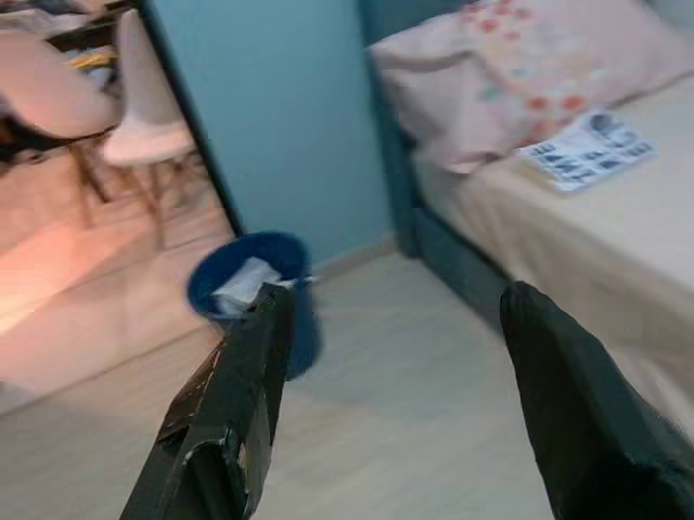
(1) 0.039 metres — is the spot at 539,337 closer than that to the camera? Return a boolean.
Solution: false
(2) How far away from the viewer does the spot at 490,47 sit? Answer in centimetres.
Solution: Close to 87.8 centimetres.
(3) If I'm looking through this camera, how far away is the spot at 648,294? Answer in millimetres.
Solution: Its depth is about 601 millimetres.
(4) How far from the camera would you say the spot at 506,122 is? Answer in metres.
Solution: Somewhere near 0.878 metres.
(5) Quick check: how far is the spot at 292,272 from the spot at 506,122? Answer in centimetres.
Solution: About 59.5 centimetres, straight-line.
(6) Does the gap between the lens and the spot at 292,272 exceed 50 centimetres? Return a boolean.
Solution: true
